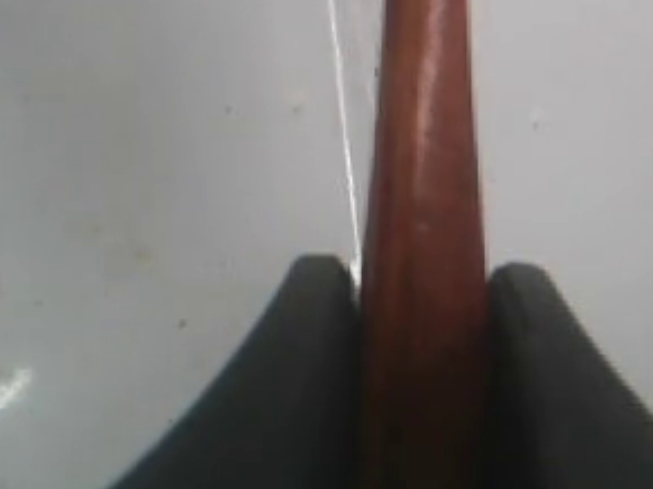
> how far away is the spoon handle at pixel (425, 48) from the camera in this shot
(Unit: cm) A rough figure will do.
~11 centimetres.
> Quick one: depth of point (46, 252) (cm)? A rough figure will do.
~26 centimetres.
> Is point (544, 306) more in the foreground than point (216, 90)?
Yes.
